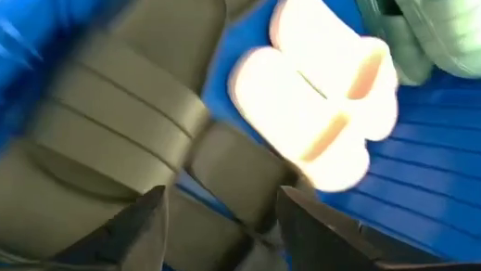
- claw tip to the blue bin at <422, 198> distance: 35.3 centimeters
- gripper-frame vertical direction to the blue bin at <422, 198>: down
